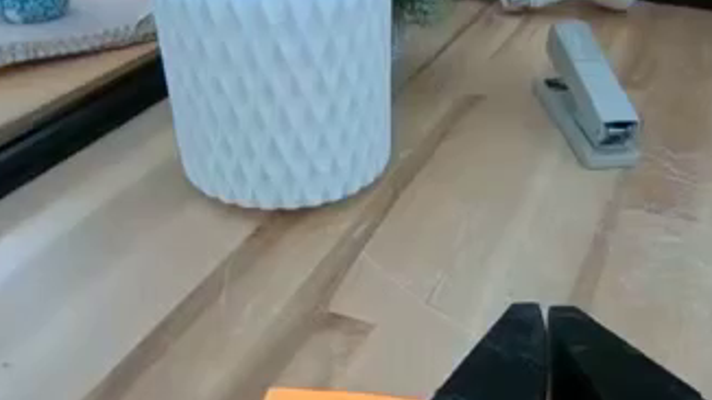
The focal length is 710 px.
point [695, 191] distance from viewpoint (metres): 0.390
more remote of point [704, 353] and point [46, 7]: point [46, 7]
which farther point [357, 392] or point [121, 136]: point [121, 136]
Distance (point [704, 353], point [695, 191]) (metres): 0.134
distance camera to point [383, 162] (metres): 0.404
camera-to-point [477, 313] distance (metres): 0.317
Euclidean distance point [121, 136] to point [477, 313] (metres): 0.263
